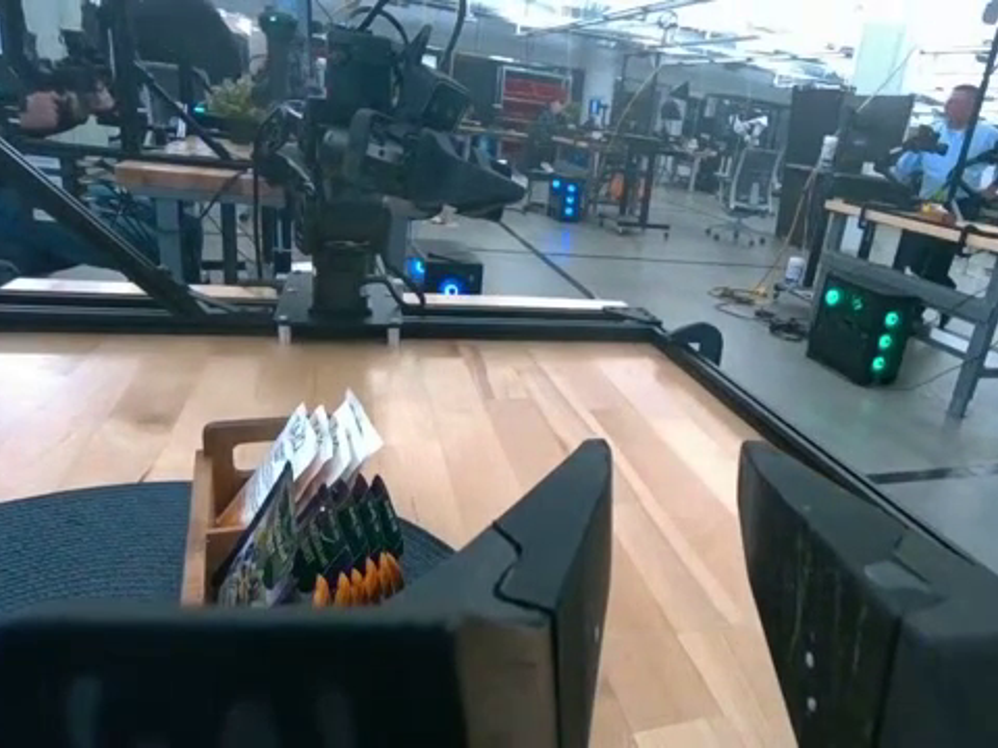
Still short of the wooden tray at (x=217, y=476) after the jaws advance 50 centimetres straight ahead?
no
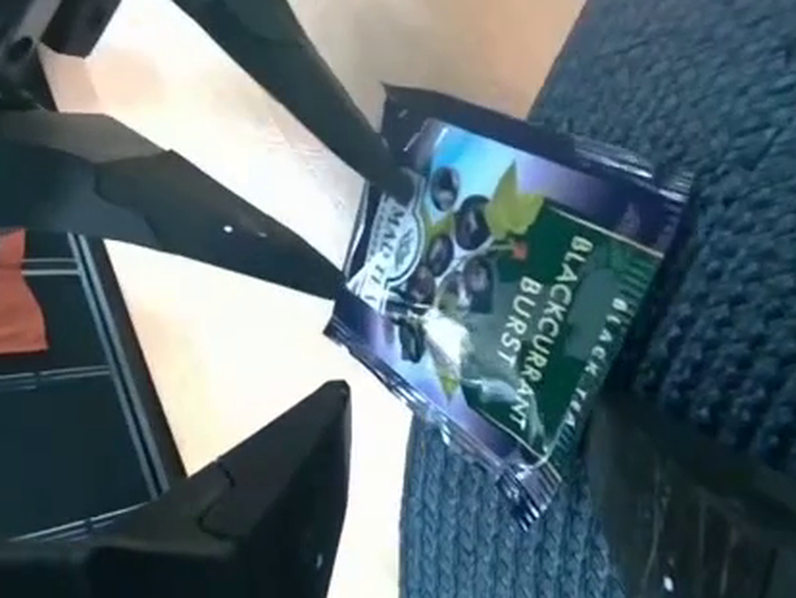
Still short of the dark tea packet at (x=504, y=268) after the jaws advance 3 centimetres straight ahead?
no
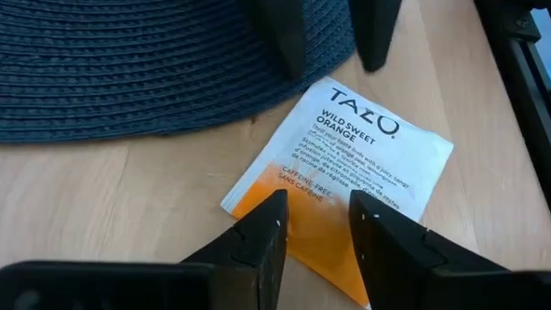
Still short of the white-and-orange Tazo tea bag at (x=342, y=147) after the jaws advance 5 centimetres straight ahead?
no
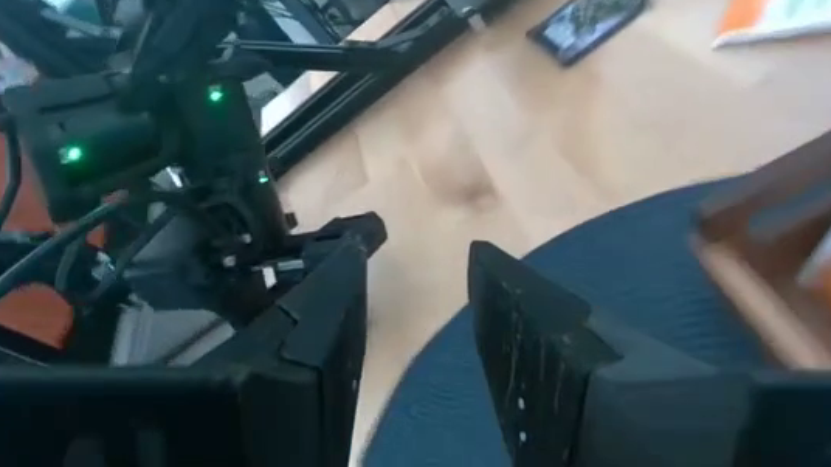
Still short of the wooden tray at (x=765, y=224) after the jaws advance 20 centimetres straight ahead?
no
